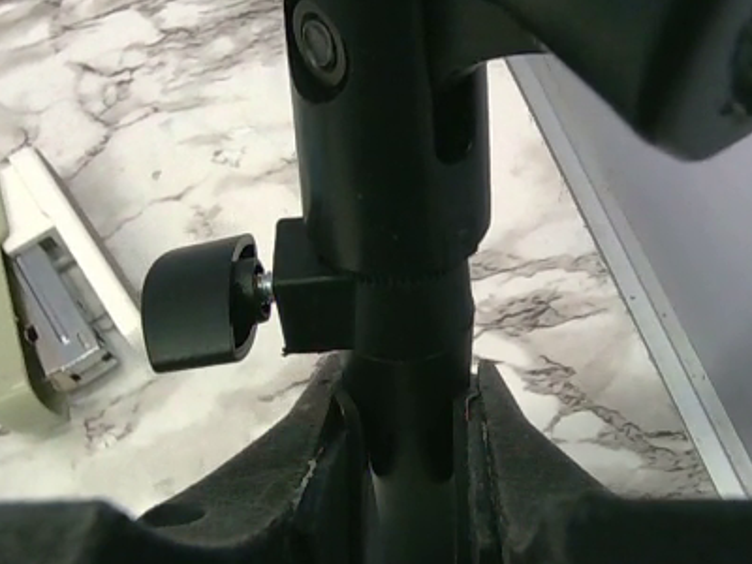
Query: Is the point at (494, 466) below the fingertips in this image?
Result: Yes
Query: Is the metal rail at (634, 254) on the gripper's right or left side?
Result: Right
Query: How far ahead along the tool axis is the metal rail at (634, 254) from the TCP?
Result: ~0.111m
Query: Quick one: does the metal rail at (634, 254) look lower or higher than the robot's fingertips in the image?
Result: Higher
